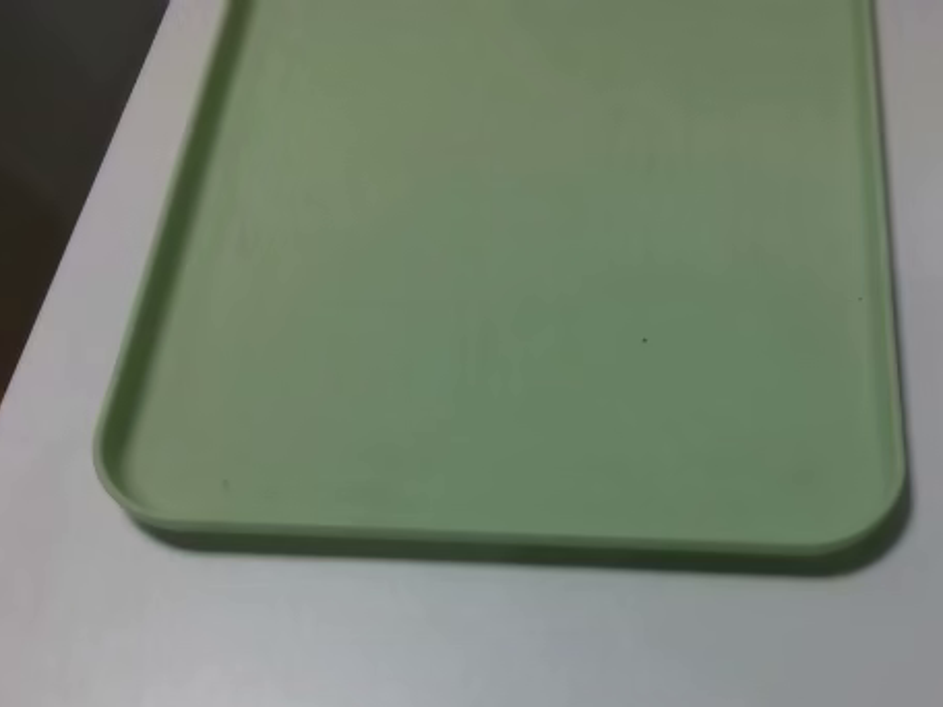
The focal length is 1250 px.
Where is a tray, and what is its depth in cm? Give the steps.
Location: (522, 278)
Edges: (143, 282), (890, 282)
Size in the image = 890 - 143 = 747 px
Actual size ~ 26.0 cm
Depth = focal length * actual size / size in the image = 1250 * 26.0 / 747 = 43.5 cm
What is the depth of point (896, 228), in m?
0.46
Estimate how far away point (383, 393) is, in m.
0.42
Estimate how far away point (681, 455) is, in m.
0.41
